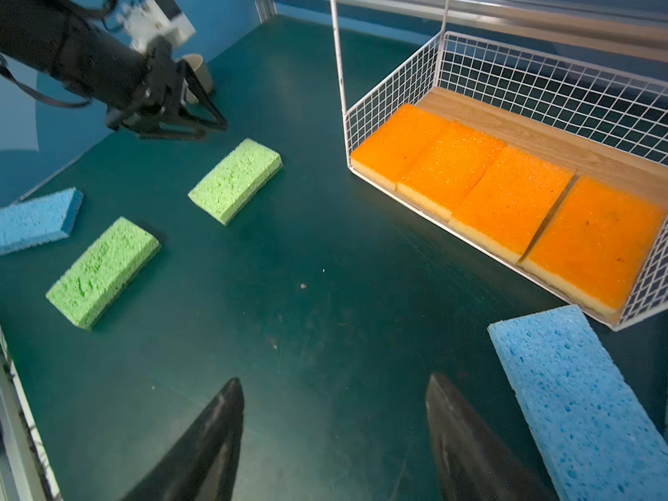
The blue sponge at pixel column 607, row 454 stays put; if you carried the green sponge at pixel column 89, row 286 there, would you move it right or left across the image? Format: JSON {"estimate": "right"}
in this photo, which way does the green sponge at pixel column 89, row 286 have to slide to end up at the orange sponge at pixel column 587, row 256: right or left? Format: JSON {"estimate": "right"}
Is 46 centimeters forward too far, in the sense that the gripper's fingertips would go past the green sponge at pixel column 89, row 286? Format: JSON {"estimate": true}
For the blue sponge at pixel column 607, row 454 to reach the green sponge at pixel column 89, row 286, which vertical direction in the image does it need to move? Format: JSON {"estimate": "up"}
